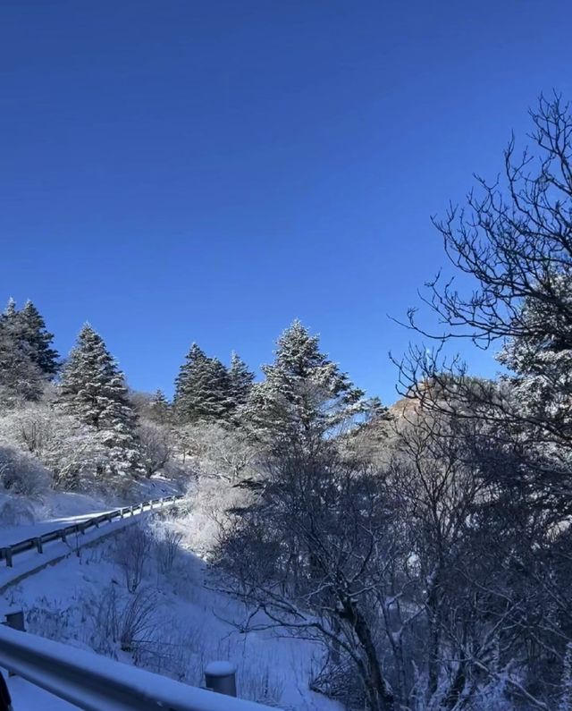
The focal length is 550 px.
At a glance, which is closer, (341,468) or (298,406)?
(341,468)

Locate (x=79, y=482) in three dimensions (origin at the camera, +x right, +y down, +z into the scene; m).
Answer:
(-13.33, 8.21, 35.44)

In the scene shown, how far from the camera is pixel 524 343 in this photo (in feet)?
19.3

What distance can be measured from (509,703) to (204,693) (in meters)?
10.4

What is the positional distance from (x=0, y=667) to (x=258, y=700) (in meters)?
6.83

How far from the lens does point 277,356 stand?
38.0 m

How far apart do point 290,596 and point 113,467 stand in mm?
26542

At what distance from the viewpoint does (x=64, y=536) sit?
18.5m

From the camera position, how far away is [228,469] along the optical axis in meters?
38.3

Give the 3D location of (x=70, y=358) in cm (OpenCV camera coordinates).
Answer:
(-1889, 23, 4794)

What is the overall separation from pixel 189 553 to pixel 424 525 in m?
16.5

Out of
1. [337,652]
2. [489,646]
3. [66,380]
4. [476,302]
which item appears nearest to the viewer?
[476,302]

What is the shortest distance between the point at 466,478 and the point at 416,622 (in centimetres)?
408

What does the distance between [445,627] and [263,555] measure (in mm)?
10929

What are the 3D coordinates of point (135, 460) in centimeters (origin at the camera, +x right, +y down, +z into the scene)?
(-1156, 803, 4203)

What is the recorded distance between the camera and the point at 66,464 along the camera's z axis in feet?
110

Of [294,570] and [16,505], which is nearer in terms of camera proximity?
[294,570]

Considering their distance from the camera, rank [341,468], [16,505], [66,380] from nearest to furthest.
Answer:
[341,468] < [16,505] < [66,380]

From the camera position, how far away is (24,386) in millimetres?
45344

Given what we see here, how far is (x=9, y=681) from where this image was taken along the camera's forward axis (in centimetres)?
447

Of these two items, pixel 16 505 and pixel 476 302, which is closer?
pixel 476 302

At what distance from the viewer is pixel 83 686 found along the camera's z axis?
331 cm

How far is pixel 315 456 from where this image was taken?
20578 millimetres
